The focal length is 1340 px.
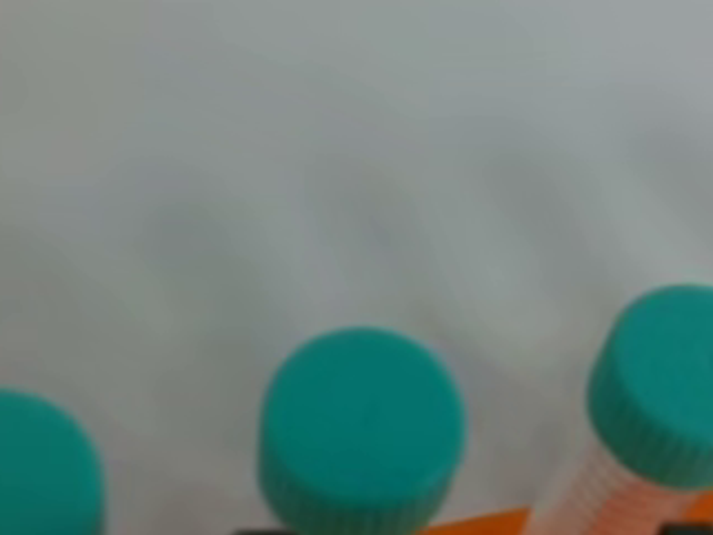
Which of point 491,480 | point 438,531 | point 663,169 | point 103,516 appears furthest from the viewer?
point 663,169

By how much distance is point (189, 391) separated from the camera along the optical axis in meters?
0.253

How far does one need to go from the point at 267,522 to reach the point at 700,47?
166 millimetres

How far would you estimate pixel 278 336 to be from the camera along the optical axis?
26.3 cm

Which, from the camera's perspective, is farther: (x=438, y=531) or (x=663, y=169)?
(x=663, y=169)

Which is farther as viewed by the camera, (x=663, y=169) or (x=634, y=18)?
(x=634, y=18)

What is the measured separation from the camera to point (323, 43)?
1.017ft

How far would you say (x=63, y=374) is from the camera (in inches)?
9.88

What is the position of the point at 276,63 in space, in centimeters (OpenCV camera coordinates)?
(-1.8, -4.6, 30.4)

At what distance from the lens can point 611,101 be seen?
31.3cm

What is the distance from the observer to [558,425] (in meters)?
0.260

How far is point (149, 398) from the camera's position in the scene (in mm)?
251

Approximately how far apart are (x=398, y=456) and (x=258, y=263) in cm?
14.7

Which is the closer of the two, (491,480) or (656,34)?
(491,480)

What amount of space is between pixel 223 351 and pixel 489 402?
5.2 cm

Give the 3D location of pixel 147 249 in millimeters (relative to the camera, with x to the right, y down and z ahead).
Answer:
(-41, -3, 270)

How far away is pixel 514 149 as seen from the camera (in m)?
0.300

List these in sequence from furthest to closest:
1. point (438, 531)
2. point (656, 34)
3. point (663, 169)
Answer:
point (656, 34)
point (663, 169)
point (438, 531)

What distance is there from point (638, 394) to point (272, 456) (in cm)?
3.9

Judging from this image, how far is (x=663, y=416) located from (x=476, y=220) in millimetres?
152

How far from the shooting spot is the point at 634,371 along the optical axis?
13.9cm

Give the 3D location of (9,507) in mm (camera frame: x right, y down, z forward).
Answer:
(-30, 21, 121)

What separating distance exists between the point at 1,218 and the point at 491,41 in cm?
12.1
